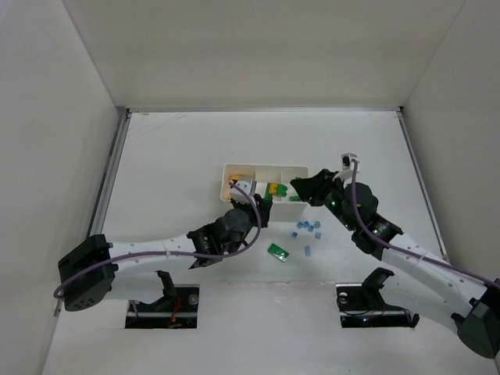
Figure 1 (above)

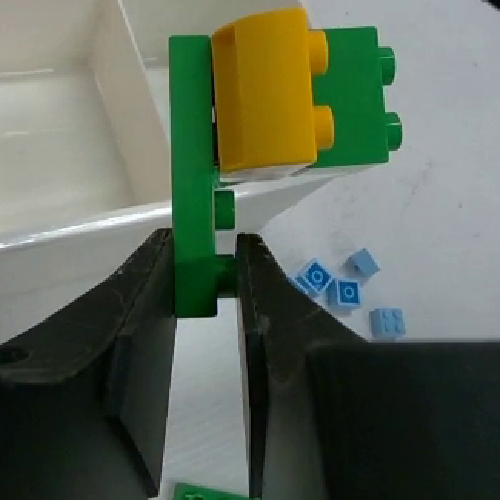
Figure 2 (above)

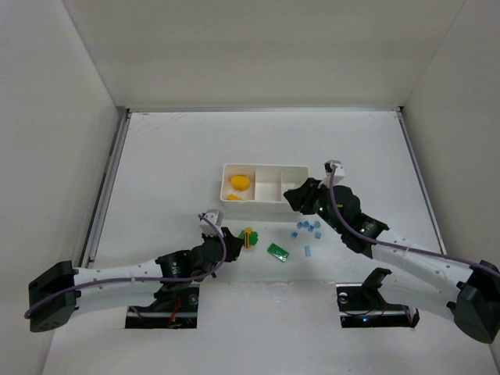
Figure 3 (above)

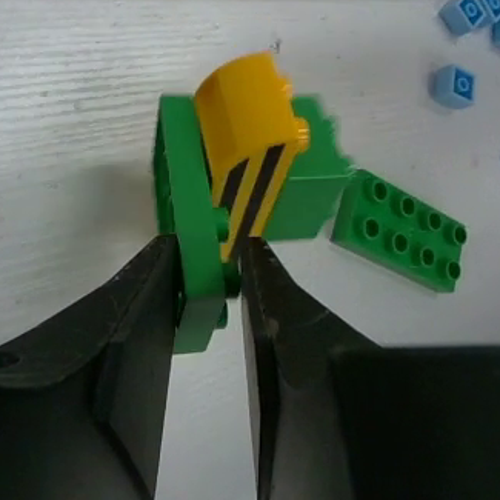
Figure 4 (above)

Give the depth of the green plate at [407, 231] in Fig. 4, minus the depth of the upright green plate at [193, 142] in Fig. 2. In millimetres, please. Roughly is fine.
117 millimeters.
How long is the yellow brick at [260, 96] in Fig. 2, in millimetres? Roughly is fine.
31 millimeters.
